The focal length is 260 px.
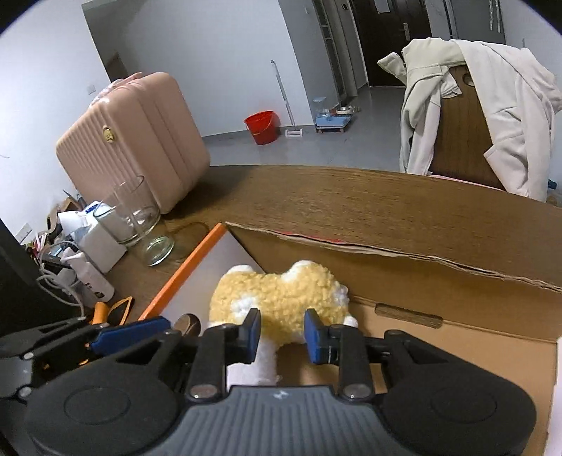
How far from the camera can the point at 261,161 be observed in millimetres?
2256

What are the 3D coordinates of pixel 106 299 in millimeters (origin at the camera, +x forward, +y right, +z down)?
(303, -247, 65)

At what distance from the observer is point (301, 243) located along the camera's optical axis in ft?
0.63

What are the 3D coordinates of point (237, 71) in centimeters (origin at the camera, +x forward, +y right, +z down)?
(221.3, -47.1, -189.5)

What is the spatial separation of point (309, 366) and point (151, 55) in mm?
3852

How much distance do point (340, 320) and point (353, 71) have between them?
4.09 metres

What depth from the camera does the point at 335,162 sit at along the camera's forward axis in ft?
6.26

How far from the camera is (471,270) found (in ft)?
0.42

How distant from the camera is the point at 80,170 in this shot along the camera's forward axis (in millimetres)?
368

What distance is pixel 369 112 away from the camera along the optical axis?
2.58m

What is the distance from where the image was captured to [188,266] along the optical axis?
19.5 cm

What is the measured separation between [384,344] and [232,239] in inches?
6.58

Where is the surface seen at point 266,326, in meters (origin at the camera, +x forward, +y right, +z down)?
(0.169, -0.010, 0.048)

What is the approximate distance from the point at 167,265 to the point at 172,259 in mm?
10

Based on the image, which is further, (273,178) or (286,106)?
(286,106)

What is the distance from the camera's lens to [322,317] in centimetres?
16.7

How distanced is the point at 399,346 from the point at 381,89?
4.33 metres

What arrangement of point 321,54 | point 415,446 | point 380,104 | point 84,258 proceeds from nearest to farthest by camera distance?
1. point 415,446
2. point 84,258
3. point 321,54
4. point 380,104

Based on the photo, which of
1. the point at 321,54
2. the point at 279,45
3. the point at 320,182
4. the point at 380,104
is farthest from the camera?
the point at 380,104

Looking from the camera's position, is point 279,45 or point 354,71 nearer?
point 279,45

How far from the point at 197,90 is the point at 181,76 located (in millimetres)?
319

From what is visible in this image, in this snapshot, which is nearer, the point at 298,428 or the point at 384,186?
the point at 298,428

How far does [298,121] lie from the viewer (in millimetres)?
2437
